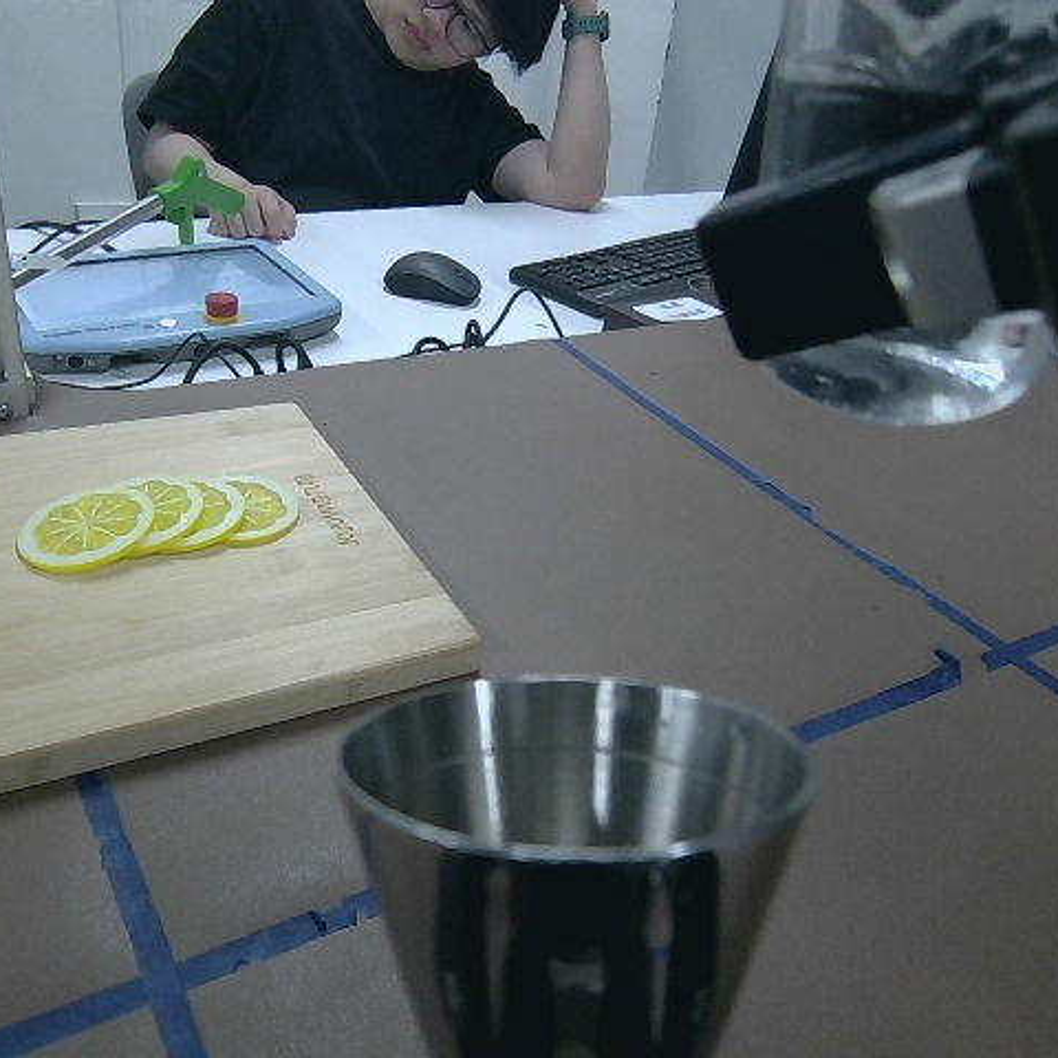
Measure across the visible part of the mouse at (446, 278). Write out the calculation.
True span ≈ 10.0 cm
Edges: (388, 268), (479, 284)
Span in the image = √((479 - 388)² + (284 - 268)²) = 92 px
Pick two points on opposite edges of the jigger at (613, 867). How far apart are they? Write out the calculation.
True span ≈ 4.5 cm
Edges: (369, 867), (781, 867)
Span in the image = 781 - 369 = 412 px
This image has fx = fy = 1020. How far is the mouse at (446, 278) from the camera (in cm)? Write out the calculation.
Depth = focal length × true span / span in the image = 1020 × 10.0 / 92 = 110.9 cm
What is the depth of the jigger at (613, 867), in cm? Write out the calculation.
Depth = focal length × true span / span in the image = 1020 × 4.5 / 412 = 11.1 cm
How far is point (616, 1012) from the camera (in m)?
0.107
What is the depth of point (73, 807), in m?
0.351
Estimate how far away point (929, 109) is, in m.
0.118
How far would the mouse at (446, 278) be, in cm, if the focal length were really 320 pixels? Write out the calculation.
Depth = focal length × true span / span in the image = 320 × 10.0 / 92 = 34.8 cm
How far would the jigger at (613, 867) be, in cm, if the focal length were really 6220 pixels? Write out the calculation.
Depth = focal length × true span / span in the image = 6220 × 4.5 / 412 = 67.9 cm
